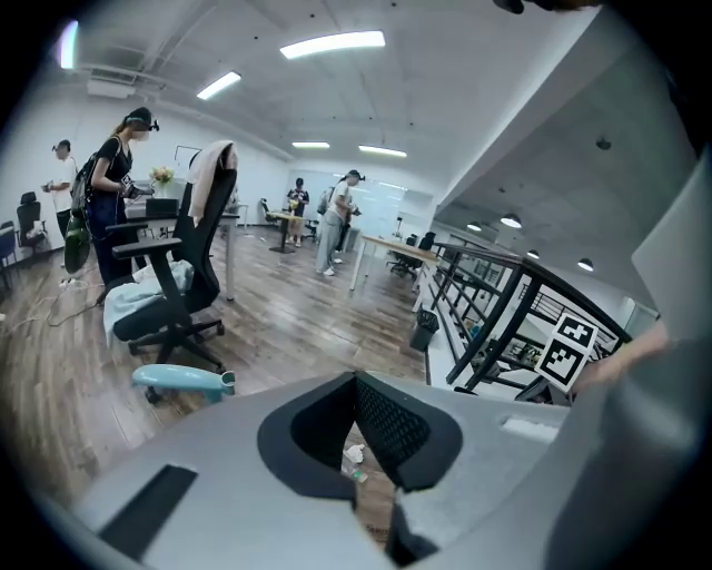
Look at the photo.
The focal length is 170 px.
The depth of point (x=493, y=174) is 294.3 cm.
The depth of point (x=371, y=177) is 465.4 cm.
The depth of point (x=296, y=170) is 525.0 cm.
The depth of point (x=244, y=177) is 418.2 cm.
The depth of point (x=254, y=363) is 88.7 cm.
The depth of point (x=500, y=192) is 350.9 cm.
